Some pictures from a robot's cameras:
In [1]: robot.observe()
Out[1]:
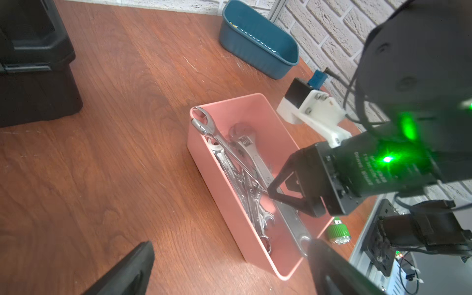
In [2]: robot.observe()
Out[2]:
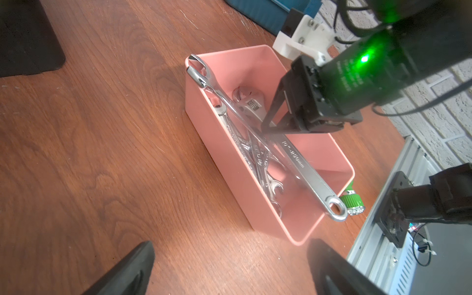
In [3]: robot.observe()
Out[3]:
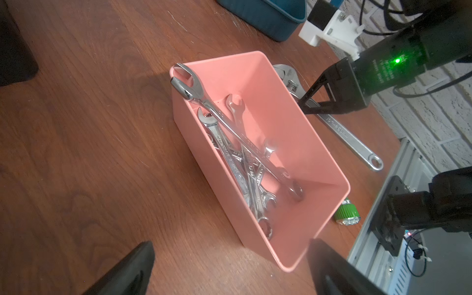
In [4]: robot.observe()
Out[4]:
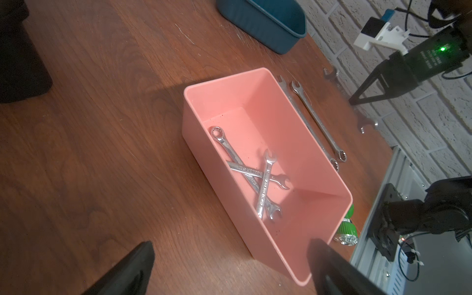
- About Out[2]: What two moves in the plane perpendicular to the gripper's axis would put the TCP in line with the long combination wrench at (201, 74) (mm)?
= left: 38 and up: 73
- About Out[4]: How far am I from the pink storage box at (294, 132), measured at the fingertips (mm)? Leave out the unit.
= 217
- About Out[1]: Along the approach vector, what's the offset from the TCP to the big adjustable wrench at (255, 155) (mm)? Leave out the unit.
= 208
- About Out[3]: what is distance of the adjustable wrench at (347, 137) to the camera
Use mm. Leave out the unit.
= 287
